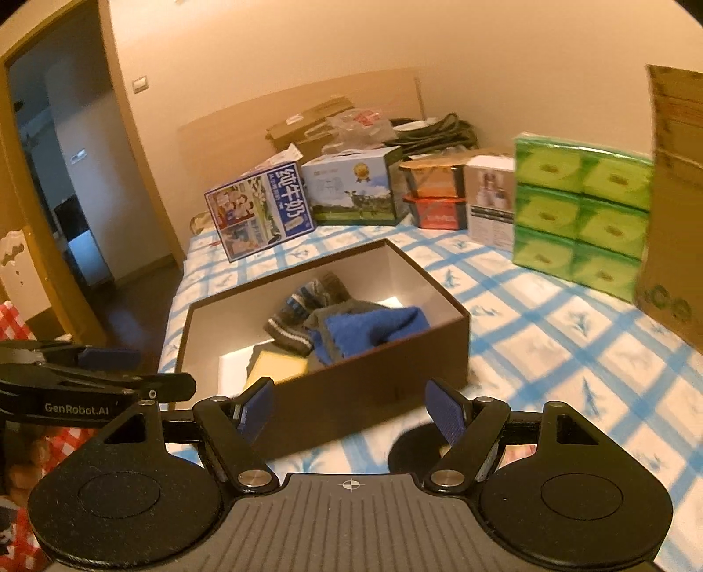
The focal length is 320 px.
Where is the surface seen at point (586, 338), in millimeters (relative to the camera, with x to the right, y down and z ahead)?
(348, 51, 393)

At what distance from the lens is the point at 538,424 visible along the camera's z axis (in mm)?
78

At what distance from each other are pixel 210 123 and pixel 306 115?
0.489m

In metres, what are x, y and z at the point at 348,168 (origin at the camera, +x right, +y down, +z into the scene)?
(-0.006, -0.370, 0.847)

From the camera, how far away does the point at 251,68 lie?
1.309 meters

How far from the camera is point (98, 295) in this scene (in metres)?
2.537

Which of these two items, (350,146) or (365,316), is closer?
(365,316)

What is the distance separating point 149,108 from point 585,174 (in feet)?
5.982

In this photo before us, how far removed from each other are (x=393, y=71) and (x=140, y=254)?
8.434ft

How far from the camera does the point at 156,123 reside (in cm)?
128.6

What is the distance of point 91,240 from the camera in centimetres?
233.3

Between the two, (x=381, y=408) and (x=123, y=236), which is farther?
(x=123, y=236)

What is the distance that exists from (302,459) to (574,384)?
0.354 meters

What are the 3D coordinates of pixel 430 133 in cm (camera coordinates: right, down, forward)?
(38.3, -81.7, 139.8)

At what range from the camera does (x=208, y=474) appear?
0.055 m

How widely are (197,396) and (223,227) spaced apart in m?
0.617

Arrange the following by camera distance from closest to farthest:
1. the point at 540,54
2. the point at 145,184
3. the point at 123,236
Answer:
the point at 540,54
the point at 145,184
the point at 123,236

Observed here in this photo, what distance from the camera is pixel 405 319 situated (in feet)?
1.526

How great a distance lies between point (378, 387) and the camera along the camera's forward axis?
1.129 feet

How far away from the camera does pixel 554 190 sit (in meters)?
0.467

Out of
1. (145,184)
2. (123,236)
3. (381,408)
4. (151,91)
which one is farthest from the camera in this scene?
(123,236)

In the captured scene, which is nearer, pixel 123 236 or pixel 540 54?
pixel 540 54

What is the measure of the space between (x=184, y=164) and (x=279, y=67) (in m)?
0.708
